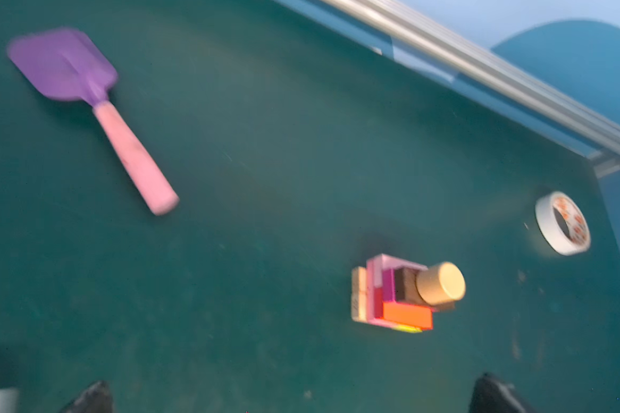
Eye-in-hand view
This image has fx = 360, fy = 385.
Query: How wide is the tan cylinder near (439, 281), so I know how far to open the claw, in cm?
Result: 4.0cm
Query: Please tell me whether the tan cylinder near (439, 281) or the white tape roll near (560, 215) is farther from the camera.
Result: the white tape roll
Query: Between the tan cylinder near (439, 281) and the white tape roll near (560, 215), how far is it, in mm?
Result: 448mm
